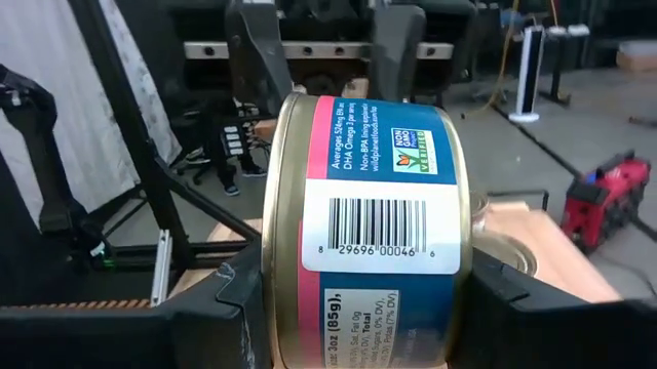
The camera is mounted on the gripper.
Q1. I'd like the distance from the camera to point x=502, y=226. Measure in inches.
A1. 19.0in

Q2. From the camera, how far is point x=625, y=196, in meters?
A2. 1.695m

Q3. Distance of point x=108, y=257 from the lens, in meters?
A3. 0.770m

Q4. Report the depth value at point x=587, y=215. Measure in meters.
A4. 1.633m

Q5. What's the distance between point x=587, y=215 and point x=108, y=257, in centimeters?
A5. 199.7cm

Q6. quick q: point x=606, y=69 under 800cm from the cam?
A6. Yes

